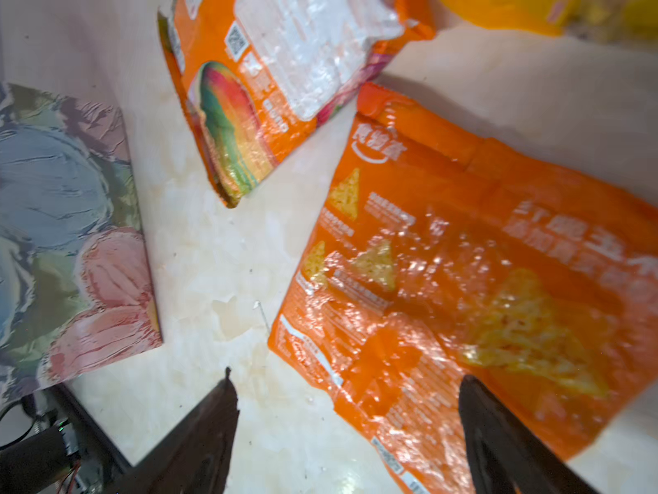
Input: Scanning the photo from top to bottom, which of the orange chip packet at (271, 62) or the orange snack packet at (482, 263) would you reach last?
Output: The orange snack packet.
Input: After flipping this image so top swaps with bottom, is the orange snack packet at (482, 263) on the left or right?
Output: Right.
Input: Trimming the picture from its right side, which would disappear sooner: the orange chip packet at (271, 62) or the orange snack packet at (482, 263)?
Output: The orange snack packet.
